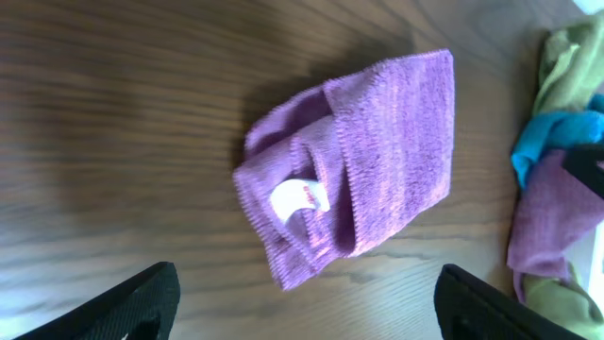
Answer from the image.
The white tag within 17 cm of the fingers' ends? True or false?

True.

